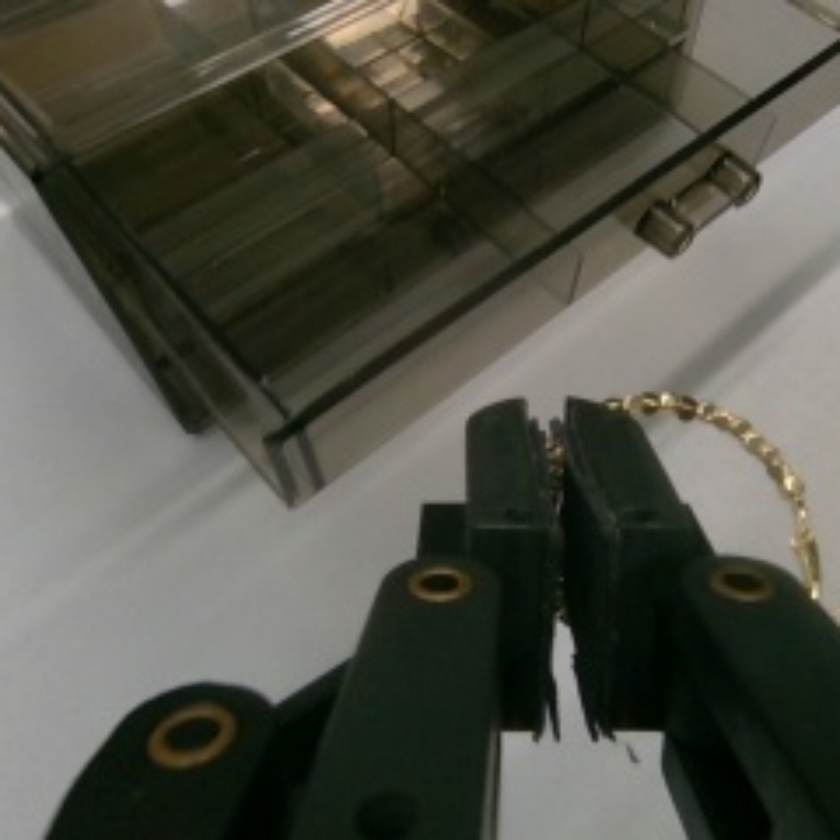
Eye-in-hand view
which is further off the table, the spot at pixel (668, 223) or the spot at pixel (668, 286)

spot at pixel (668, 223)

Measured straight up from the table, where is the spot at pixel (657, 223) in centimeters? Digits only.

8.3

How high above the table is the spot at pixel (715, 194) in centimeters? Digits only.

8.1

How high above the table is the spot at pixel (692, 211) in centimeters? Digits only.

8.2

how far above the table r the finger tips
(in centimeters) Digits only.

10.7

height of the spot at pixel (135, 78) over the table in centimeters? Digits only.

10.3

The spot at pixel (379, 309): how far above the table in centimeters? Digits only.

0.0

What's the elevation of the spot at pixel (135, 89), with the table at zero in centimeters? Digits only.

10.3

